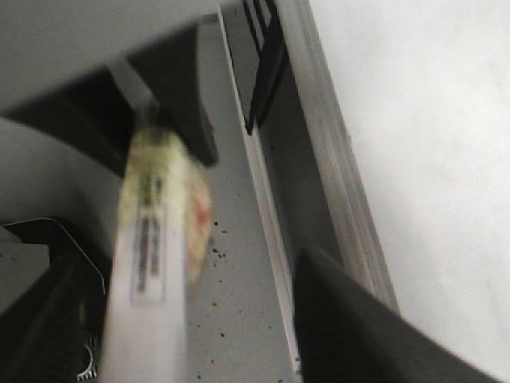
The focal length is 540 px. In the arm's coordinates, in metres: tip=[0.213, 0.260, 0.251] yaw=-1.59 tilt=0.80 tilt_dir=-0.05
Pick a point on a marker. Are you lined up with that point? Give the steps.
Marker: at (149, 310)
Going straight down, the gripper lands at: (195, 290)
Offset right in the picture ≈ -0.009 m
Offset up in the picture ≈ -0.006 m
Picture right, in the arm's axes = (cos(yaw), sin(yaw)) = (cos(-1.59), sin(-1.59)) = (-0.019, -1.000)
Picture up, in the arm's axes = (-sin(yaw), cos(yaw)) = (1.000, -0.019)
Move = offset right × picture right + offset up × picture up = -0.009 × (-0.019, -1.000) + (-0.006) × (1.000, -0.019) = (-0.006, 0.009) m
New position = tip + move = (0.213, 0.260) + (-0.006, 0.009) = (0.207, 0.269) m
Distance to move = √((-0.006)² + 0.009²) = 0.011 m
Lined up (within 0.02 m)? 0.011 < 0.02, so yes
